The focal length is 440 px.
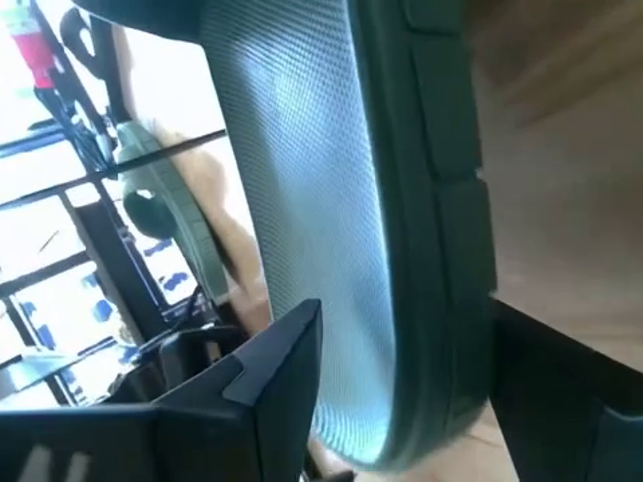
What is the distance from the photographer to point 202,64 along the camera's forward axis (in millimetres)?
296

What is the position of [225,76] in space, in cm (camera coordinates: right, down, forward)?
(-3.6, -6.3, 16.9)

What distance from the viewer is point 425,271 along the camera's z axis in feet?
0.265

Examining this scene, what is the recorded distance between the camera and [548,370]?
6.8 centimetres

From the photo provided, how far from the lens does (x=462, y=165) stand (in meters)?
0.081

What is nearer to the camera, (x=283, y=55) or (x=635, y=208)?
(x=635, y=208)

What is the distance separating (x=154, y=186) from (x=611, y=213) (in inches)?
18.70

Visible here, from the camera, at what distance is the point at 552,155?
10.3cm

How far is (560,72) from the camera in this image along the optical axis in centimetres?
9.3

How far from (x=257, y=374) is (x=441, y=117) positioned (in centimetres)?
5.5

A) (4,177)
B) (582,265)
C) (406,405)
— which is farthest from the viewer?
(4,177)

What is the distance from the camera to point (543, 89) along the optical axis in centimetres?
9.8

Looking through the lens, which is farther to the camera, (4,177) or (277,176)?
(4,177)

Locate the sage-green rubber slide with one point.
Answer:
(367,229)

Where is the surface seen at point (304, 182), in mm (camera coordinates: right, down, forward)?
(-5, -18, 138)

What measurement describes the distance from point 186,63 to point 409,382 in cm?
31.1

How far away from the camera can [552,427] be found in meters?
0.067

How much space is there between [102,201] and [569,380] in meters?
1.034
